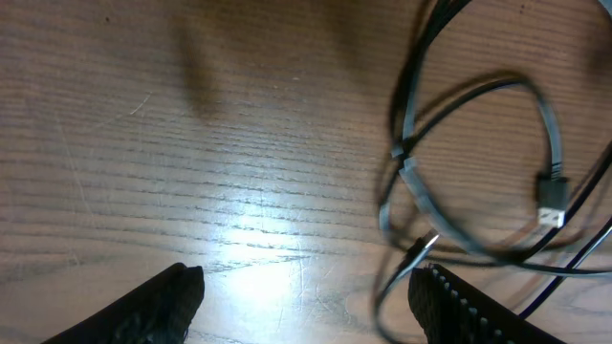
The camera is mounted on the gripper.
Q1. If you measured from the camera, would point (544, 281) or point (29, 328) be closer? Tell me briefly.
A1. Point (29, 328) is nearer.

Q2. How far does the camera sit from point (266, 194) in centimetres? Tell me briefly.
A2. About 16.2 cm.

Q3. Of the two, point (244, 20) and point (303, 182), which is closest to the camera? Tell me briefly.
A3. Point (244, 20) is nearer.

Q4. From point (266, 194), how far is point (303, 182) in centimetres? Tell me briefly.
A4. It's about 2.0 cm.

